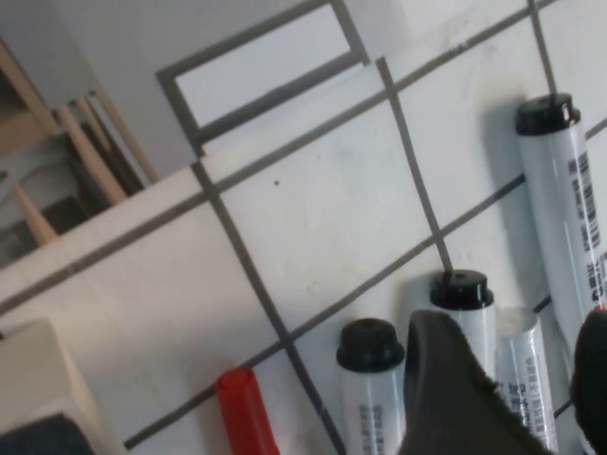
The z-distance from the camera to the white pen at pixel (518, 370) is 13.9 centimeters.
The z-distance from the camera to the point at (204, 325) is 11.2 centimeters.
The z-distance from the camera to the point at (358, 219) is 12.3 centimeters.
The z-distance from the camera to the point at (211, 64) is 10.0 centimeters.
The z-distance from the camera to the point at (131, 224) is 10.3 centimeters.
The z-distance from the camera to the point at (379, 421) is 12.1 centimeters.
